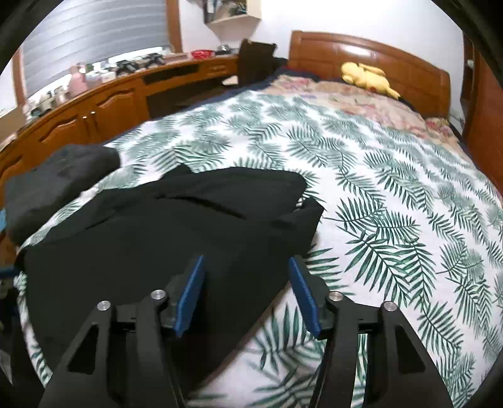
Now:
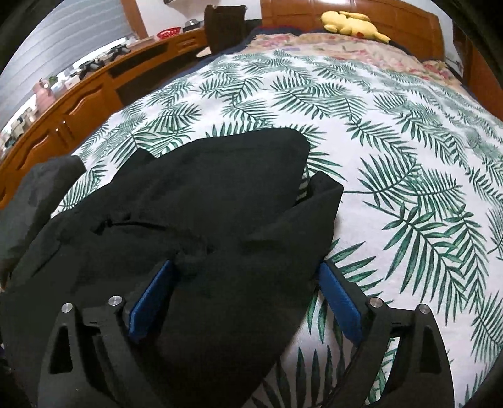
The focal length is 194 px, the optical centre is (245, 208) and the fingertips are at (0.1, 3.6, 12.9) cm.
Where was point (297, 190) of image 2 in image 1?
[293, 207]
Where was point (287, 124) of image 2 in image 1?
[294, 168]
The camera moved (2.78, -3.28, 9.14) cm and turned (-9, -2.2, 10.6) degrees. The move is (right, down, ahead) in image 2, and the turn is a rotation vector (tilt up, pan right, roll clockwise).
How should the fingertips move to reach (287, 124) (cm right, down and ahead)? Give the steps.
Same point in image 1: (294, 168)
Lens distortion: small
Corrected for the turn = (294, 168) rotated by (9, 2.2, -10.6) degrees = (293, 125)
Shift in x = 293 - 287 = 6 px, too small to triangulate
Estimated depth ≈ 23.9 cm
Right of the camera ≈ 5.6 cm
Down from the camera ≈ -11.3 cm
Offset = (right, down, depth) - fingertips = (5.6, -11.3, 23.9) - (0.1, 3.6, 12.9) = (5.5, -14.9, 11.0) cm
Is that point where the fingertips would close? no
